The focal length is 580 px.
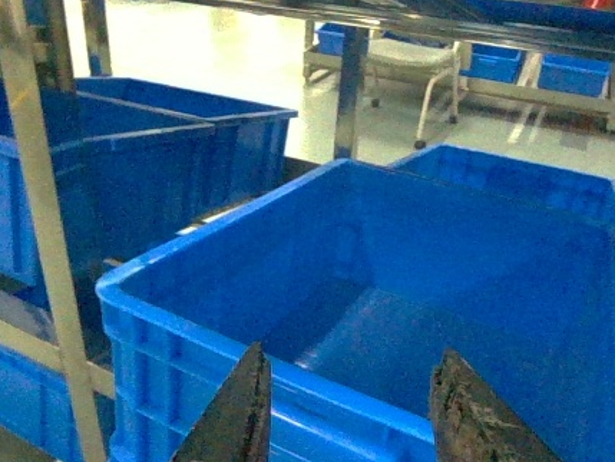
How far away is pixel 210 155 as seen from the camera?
0.962 m

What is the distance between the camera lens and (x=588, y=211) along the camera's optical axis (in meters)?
1.021

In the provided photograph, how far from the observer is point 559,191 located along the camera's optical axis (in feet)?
3.432

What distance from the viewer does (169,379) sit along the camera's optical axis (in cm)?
35.4

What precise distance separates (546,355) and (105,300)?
513 millimetres

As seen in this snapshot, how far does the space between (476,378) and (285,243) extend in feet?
1.715

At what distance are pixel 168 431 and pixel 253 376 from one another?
31.7 cm

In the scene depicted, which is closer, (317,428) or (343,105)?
(317,428)

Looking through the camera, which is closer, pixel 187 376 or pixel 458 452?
pixel 458 452

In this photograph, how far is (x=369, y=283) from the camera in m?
0.761

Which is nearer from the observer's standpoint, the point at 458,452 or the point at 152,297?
the point at 458,452

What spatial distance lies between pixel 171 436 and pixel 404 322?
1.246 ft

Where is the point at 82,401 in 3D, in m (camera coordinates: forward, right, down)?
(0.609, -0.241, 0.183)

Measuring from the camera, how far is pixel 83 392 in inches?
23.56

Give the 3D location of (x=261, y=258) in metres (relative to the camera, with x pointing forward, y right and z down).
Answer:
(0.563, -0.045, 0.028)

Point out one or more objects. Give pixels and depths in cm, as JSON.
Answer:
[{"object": "steel shelf", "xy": [15, 92], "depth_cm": 44.6}, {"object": "large empty dark blue crate", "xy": [402, 309], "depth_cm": 71.7}]

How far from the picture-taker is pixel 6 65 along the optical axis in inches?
17.19

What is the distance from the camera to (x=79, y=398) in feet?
2.000
